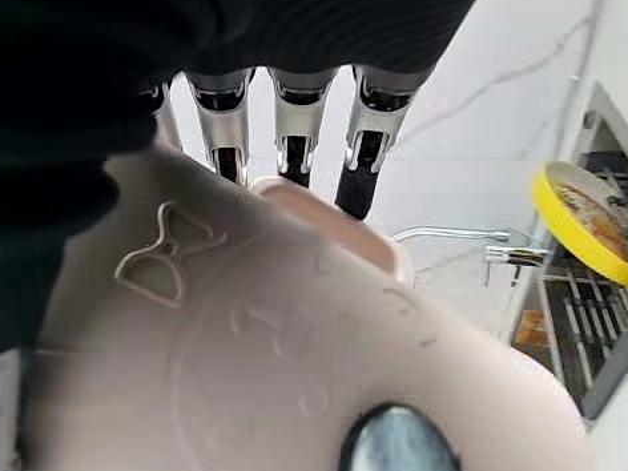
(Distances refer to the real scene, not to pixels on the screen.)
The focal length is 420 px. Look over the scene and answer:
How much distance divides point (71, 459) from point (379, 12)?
9.4 centimetres

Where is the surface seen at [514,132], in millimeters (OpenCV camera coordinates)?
(332, -173, 767)

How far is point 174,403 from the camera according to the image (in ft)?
0.25

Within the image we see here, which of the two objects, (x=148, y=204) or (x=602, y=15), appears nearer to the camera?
(x=148, y=204)

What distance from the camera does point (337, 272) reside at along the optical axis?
0.10 m

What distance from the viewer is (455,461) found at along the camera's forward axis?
0.267 feet

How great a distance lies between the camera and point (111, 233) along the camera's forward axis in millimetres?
83

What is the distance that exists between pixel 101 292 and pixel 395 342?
0.06 meters

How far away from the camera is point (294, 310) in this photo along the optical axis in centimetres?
8.8

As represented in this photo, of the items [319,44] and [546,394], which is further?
[546,394]

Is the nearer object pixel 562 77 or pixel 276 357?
pixel 276 357

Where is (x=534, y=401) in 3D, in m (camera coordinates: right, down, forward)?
(0.048, 0.037, 0.100)

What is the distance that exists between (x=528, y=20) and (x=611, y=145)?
225mm

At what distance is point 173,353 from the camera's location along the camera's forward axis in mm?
79

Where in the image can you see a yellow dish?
[588, 225]

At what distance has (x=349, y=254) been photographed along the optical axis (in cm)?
10.1

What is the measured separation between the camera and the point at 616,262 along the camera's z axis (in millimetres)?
458

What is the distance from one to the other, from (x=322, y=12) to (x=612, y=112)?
0.64 m
